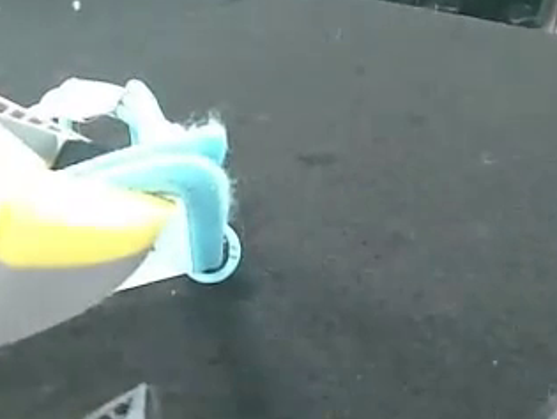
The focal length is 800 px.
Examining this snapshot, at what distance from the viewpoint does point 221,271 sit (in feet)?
0.909

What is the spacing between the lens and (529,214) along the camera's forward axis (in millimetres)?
311

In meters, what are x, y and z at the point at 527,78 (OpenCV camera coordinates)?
(0.107, -0.056, 0.362)

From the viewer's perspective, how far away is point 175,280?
0.285 meters

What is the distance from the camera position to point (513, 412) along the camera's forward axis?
0.255m

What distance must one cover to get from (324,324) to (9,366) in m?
0.107

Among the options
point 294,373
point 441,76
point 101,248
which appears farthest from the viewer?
point 441,76

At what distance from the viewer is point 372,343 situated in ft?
0.886

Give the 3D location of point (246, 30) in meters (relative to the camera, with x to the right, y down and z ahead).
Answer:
(-0.015, -0.082, 0.379)

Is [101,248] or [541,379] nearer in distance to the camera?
[101,248]

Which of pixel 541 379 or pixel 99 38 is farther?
pixel 99 38

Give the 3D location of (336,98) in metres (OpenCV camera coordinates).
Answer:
(0.025, -0.047, 0.351)

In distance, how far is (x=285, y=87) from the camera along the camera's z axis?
1.161 ft

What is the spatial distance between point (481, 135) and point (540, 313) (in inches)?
3.47

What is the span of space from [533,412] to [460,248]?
0.221ft

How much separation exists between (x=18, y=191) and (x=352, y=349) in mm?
167

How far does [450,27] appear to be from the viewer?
0.384 metres

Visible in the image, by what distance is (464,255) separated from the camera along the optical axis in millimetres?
296

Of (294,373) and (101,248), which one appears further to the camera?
(294,373)

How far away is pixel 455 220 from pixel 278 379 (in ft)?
0.318

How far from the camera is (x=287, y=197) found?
313 mm

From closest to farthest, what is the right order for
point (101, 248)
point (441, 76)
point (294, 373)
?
point (101, 248), point (294, 373), point (441, 76)
